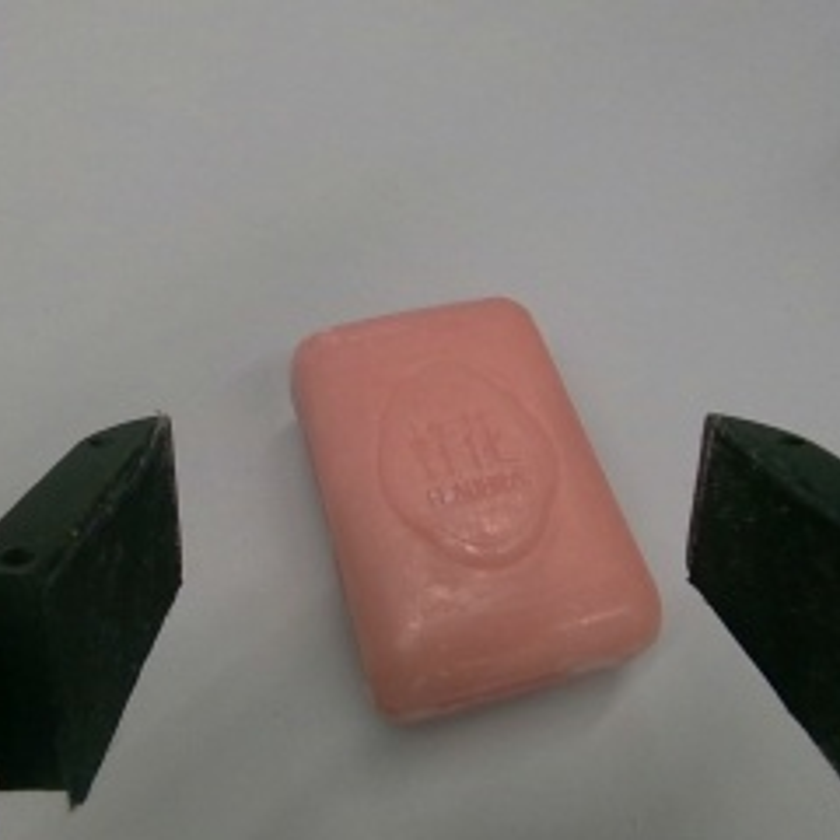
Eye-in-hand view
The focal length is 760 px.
Query: For my lab report, what is the width of the pink soap bar? Roughly is fine.
Result: Approx. 5 centimeters
Query: How long would the pink soap bar be if I held it up to a ruler? Roughly is fine.
Result: Approx. 7 centimeters
